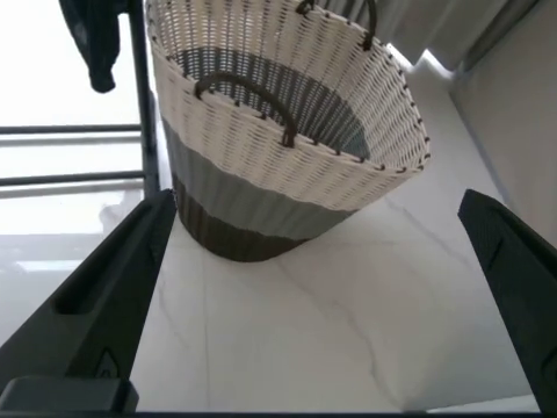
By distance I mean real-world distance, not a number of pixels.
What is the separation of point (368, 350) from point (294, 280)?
8.89 inches

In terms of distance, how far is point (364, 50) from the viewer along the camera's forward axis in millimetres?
661

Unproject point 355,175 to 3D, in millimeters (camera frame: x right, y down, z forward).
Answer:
(110, -48, 530)

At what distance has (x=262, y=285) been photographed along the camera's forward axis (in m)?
0.83

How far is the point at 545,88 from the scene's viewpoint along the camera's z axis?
106.5cm

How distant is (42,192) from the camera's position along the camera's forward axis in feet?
2.60

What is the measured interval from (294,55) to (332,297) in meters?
0.53

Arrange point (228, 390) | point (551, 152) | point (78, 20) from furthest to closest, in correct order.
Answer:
point (551, 152) → point (228, 390) → point (78, 20)

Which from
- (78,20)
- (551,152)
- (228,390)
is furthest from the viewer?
(551,152)

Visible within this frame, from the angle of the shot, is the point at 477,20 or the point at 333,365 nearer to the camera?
the point at 333,365

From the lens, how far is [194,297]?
0.78 metres

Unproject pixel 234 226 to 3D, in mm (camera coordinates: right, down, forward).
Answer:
(-83, 33, 713)

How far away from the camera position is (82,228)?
0.78m

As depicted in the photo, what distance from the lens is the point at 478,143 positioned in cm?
124.5

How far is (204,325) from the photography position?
2.495ft

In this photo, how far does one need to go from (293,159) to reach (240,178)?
0.11 meters

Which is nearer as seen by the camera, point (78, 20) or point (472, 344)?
point (78, 20)

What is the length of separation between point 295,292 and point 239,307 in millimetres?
131

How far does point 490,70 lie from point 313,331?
1059 mm

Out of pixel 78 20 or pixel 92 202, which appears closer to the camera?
pixel 78 20

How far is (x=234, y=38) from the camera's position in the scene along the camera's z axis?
2.385ft

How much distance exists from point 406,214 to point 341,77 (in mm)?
465

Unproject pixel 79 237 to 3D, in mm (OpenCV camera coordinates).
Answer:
(-409, 58, 772)
